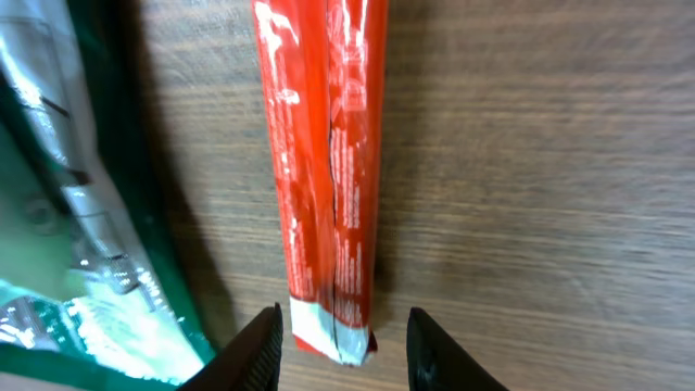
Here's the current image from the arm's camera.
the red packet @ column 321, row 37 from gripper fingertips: 71mm
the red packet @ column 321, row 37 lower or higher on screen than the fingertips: higher
